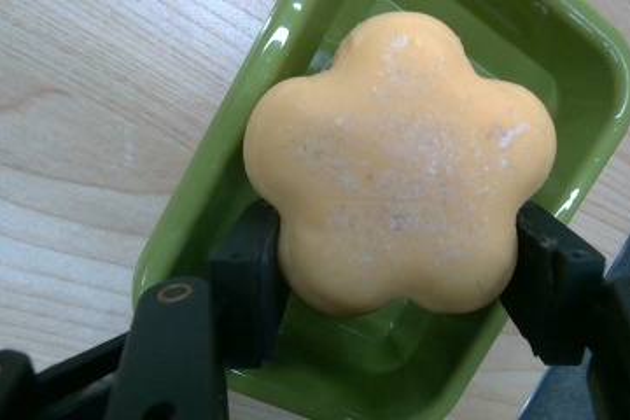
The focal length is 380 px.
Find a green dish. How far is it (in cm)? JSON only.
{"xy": [384, 364], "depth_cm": 12.8}
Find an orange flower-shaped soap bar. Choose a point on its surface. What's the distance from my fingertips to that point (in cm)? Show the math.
Where the fingertips would meet: pixel (398, 231), depth: about 11.2 cm
Orange flower-shaped soap bar: pixel (398, 146), depth: about 7.0 cm
Forward = object depth - fingertip depth = 7.0 - 11.2 = -4.2 cm
Right of the fingertips: about -0.3 cm
Down from the fingertips: about -1.8 cm
Total distance = sqrt(forward^2 + right^2 + down^2) = sqrt((-4.2)^2 + (-0.3)^2 + (-1.8)^2) = 4.6 cm
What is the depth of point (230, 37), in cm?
11.3
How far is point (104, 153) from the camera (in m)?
0.112
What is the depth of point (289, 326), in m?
0.123
